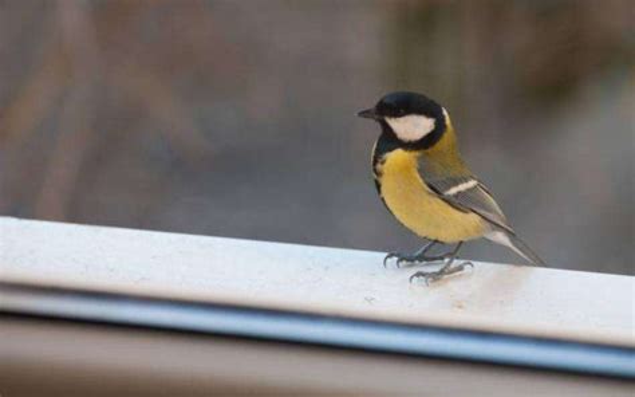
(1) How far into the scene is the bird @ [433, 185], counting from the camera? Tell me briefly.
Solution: Around 0.783 metres.
